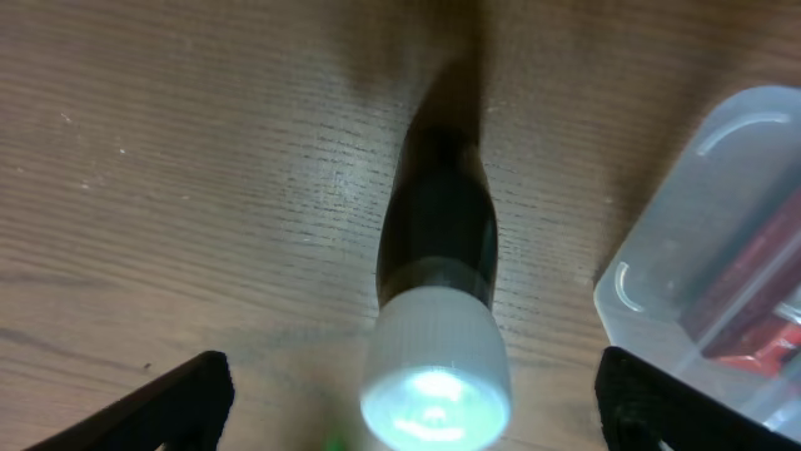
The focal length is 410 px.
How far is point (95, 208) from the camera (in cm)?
19.2
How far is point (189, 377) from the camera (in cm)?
7.8
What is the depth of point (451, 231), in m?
0.106
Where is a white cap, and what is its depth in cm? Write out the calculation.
Pixel: (434, 386)
Edges: (366, 368), (508, 368)
Apparent size = 508 - 366 = 142 px
Real size ≈ 2.7 cm
Depth = focal length · real size / apparent size = 410 · 2.7 / 142 = 7.8 cm
